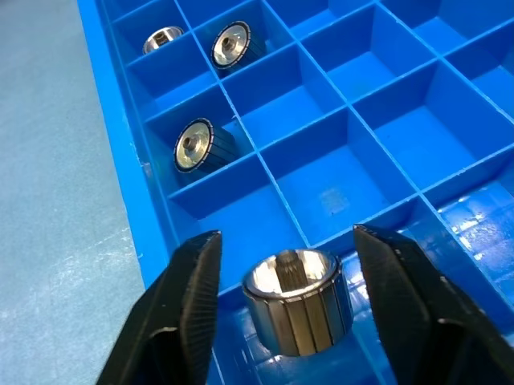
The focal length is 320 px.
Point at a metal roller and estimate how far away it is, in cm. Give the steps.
Pixel: (299, 309)
Edge pixels: (251, 314), (345, 290)
Apparent size = sqrt((345 - 251)^2 + (314 - 290)^2) = 97 px
Real size: about 3.3 cm
Depth = focal length * real size / apparent size = 320 * 3.3 / 97 = 10.9 cm
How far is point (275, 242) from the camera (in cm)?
17.6
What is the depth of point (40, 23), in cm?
38.1
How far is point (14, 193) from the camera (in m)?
0.28
